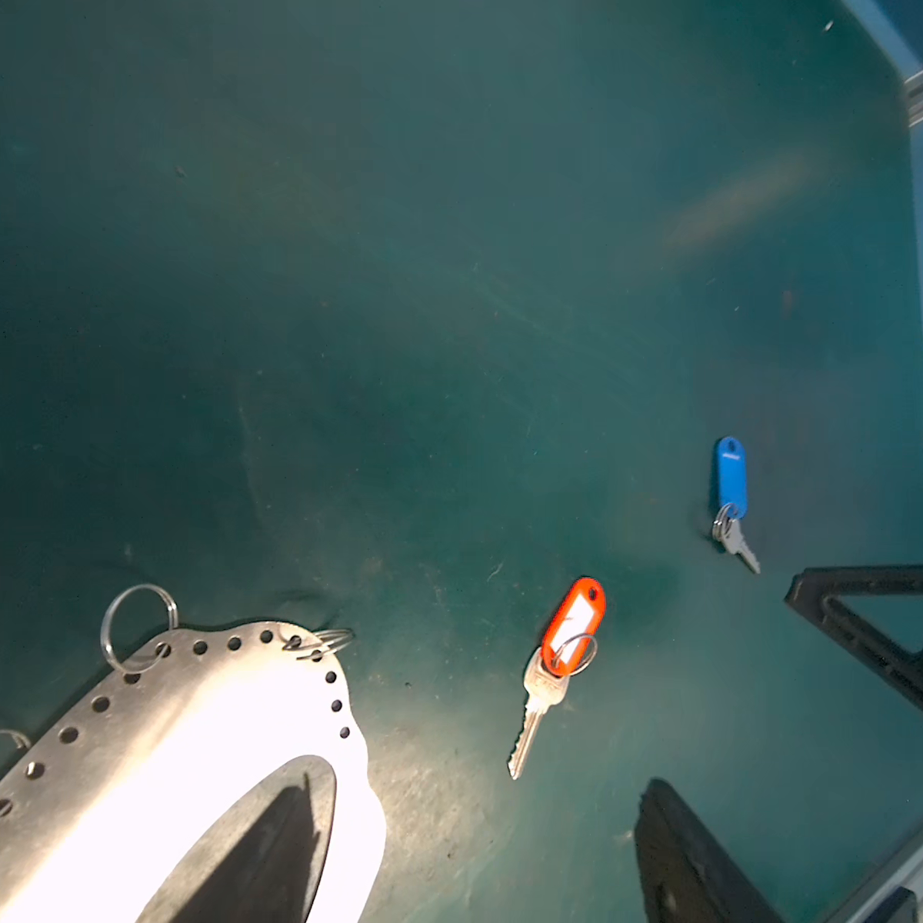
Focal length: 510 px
L/R offset to the blue-tagged key - 6 inches to the right
fingertip plane to the blue-tagged key - 8 inches
